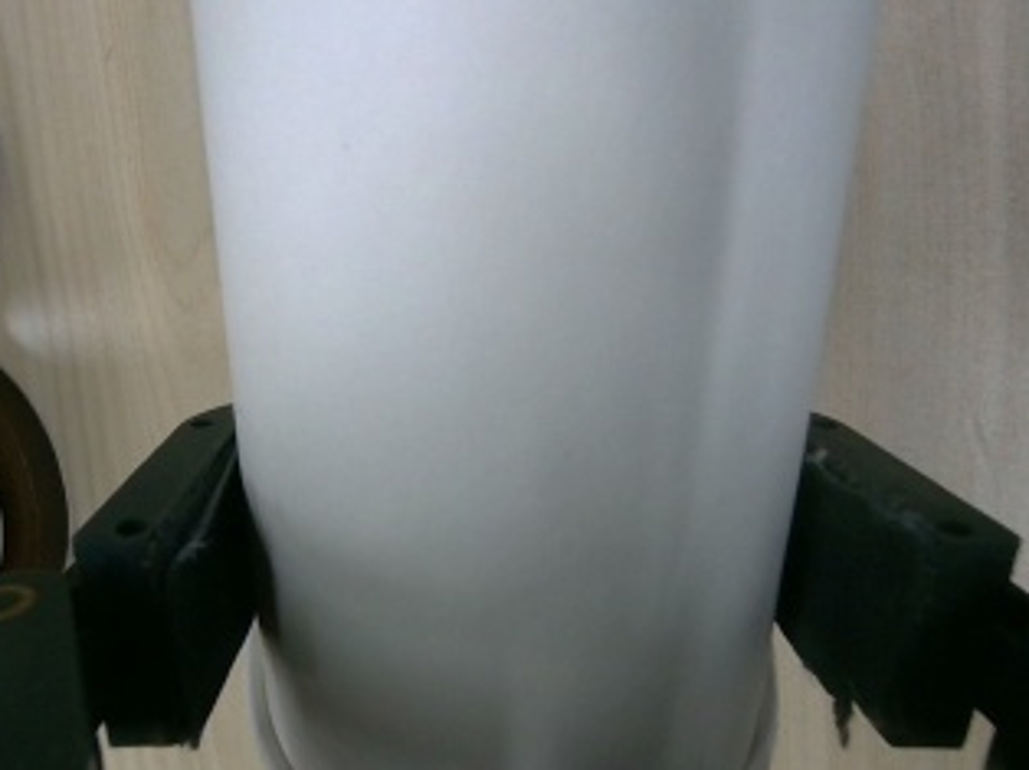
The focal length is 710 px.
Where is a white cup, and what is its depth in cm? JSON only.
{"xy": [529, 178], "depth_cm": 4.3}
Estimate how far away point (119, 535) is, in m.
0.058
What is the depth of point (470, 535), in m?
0.053
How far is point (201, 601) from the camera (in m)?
0.062
